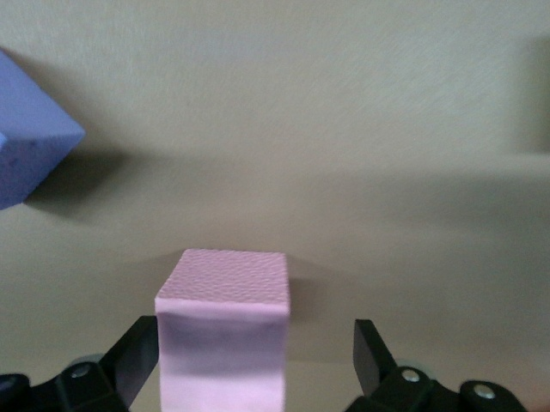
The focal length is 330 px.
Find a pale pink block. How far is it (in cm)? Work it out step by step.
Pixel: (222, 305)
Opposite edges: (159, 330), (287, 330)
Span in the image = 287 - 159 = 128 px
Physical span: about 5.5 cm
Depth = focal length * physical span / span in the image = 330 * 5.5 / 128 = 14.2 cm
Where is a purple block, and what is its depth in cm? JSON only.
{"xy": [39, 133], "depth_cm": 14.6}
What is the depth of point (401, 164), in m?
0.188
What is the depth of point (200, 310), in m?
0.139
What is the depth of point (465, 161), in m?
0.190
